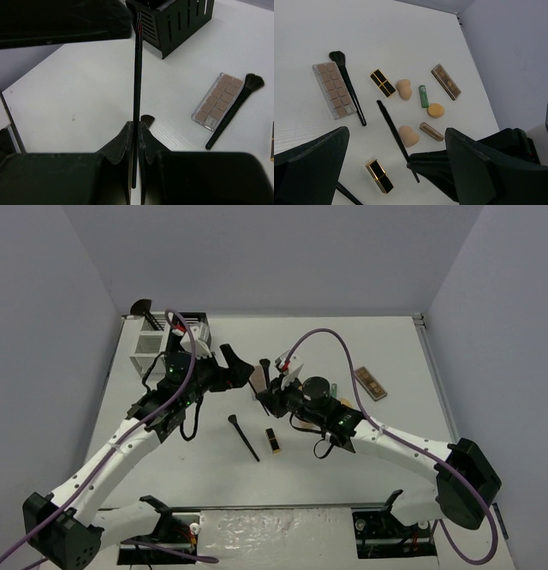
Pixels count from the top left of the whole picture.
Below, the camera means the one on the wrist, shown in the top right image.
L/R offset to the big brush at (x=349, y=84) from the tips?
left 0.121 m

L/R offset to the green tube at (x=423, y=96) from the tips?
right 0.062 m

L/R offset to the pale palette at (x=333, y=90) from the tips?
left 0.148 m

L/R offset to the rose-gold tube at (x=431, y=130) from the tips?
right 0.082 m

